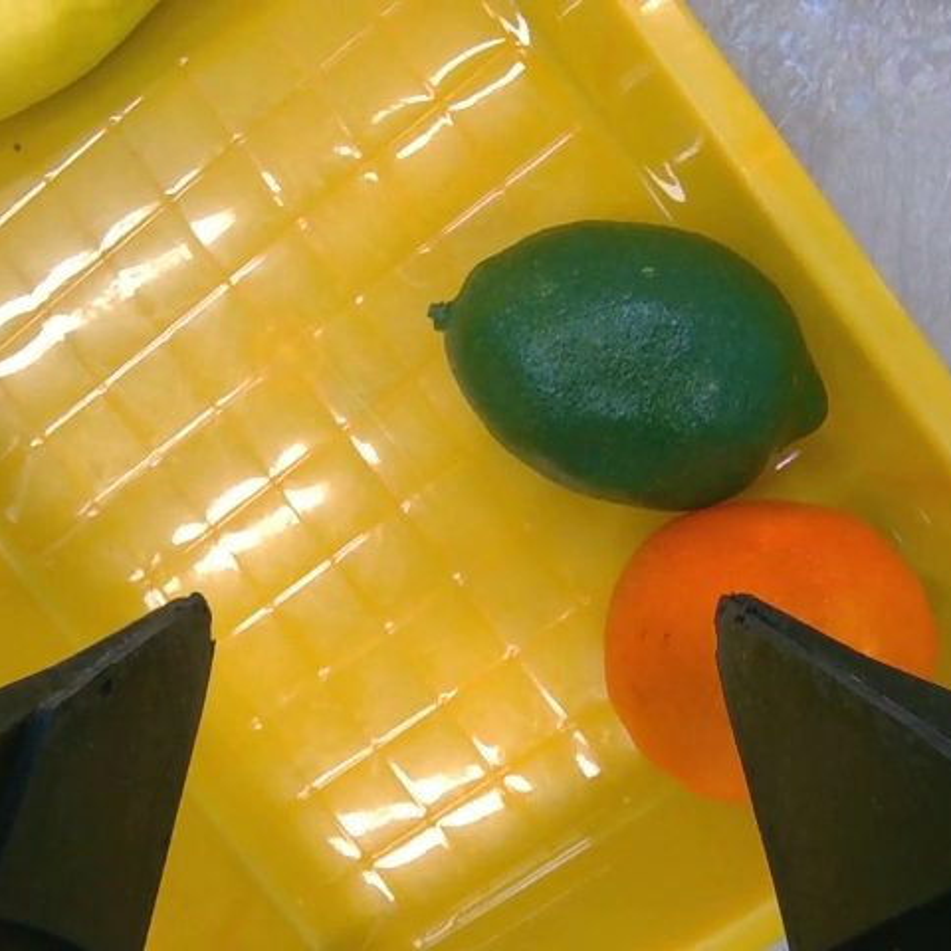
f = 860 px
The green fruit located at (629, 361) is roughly 6.9 cm across.
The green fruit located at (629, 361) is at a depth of 18.0 cm.
